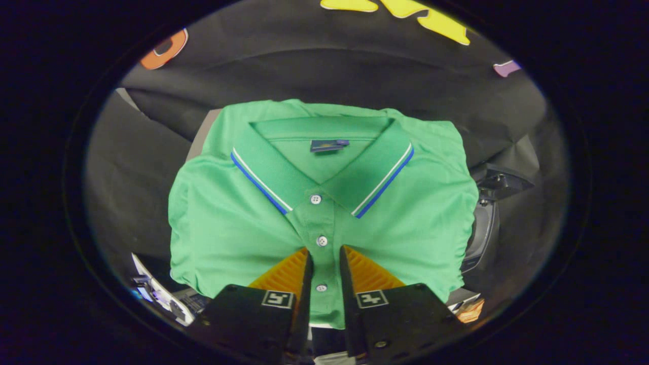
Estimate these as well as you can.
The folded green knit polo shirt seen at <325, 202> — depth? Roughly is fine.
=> 13 centimeters
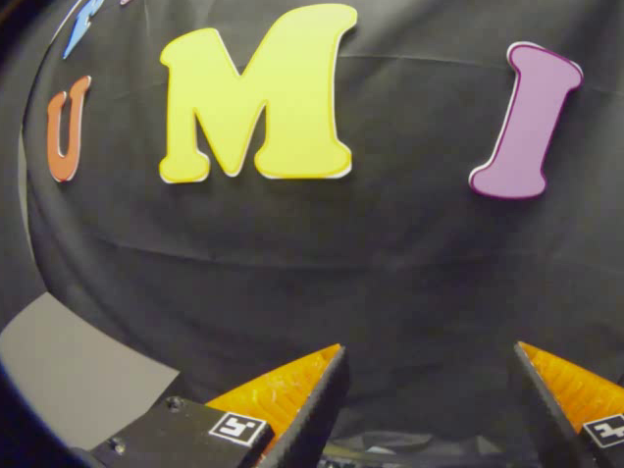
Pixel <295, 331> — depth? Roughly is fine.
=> 65 centimeters
